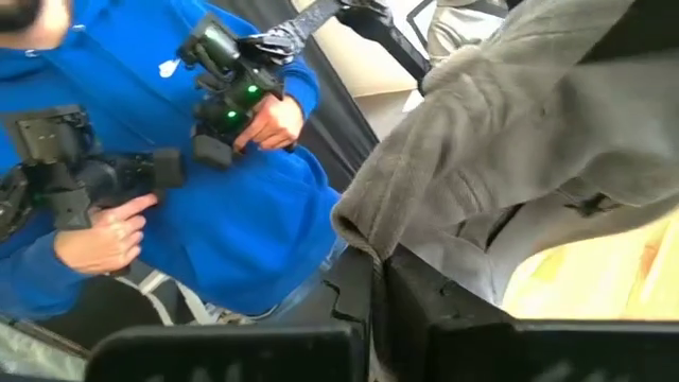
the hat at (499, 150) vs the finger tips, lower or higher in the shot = higher
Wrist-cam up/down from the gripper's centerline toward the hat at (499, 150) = up
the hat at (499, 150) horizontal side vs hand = right
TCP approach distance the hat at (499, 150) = 2.4 cm
